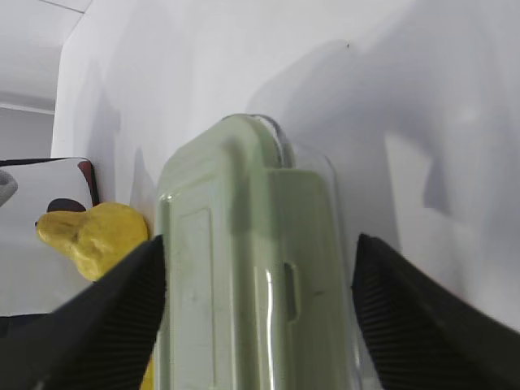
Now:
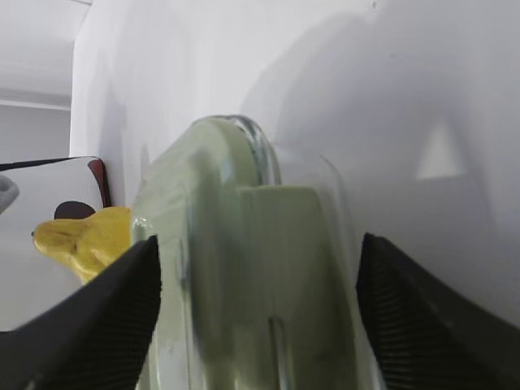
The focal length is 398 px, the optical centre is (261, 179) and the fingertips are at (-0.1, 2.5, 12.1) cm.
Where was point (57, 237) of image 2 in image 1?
[59, 227]
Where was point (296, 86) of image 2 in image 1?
[294, 98]
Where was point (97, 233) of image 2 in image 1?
[96, 224]
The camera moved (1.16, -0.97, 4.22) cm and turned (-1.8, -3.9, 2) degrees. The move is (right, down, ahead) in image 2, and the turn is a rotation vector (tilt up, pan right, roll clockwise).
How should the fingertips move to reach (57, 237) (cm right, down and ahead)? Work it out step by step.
Same point in image 1: (59, 227)
Lens distortion: small
Corrected for the turn = (59, 227) rotated by (1.8, 3.9, -2) degrees = (94, 219)
Parallax in x = 94 - 57 = 37 px
Pixels from centre = 94 - 261 = -167 px
Depth = (focal length * move right - pixels from centre * move ahead) / parallax = (398 * 1.16 - (-167) * 4.22) / 37 = (461.68 - (-704.74)) / 37 = 1166.42 / 37 = 31.5 cm
Right of the camera = (x - centre x) * depth / focal length = (57 - 261) * 31.5 / 398 = -16.1 cm
Down from the camera = (y - centre y) * depth / focal length = (237 - 179) * 31.5 / 398 = 4.6 cm
Offset = (right, down, depth) - fingertips = (-16.1, 4.6, 31.5) - (-0.1, 2.5, 12.1) = (-16.0, 2.1, 19.4) cm
Between the fingers? no
